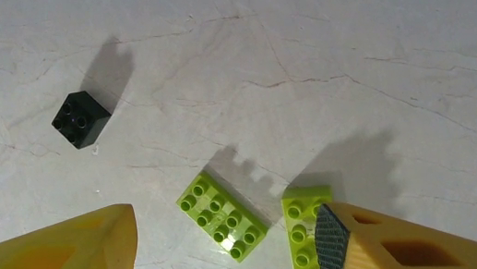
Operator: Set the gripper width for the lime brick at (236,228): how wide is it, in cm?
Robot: ~3.2 cm
